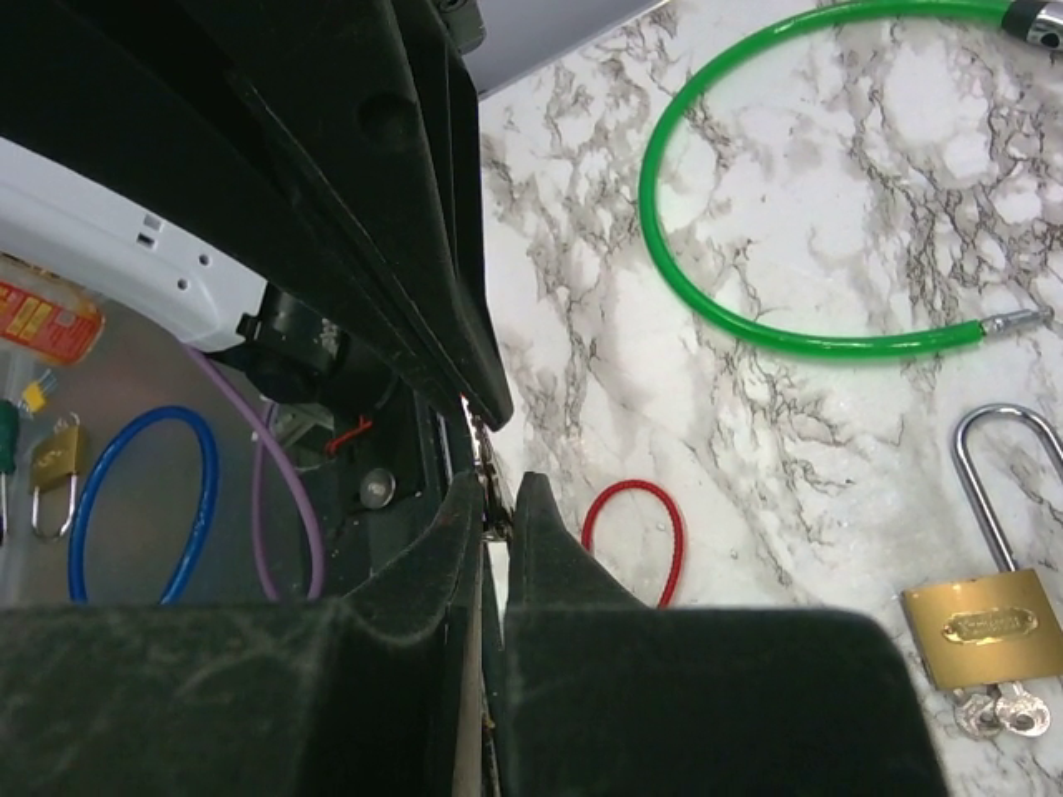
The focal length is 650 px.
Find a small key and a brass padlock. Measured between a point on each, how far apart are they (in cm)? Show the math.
Small key: pixel (1023, 714), depth ~ 28.9 cm
Brass padlock: pixel (987, 630), depth ~ 29.1 cm
Offset in the image plane ~ 4.0 cm
Depth offset = 29.1 - 28.9 = 0.2 cm
Distance = sqrt(offset in the image plane**2 + depth offset**2) = sqrt(4.0**2 + 0.2**2) = 4.0 cm
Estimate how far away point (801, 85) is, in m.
0.45
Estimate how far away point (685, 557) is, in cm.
37.4
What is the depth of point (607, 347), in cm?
44.3
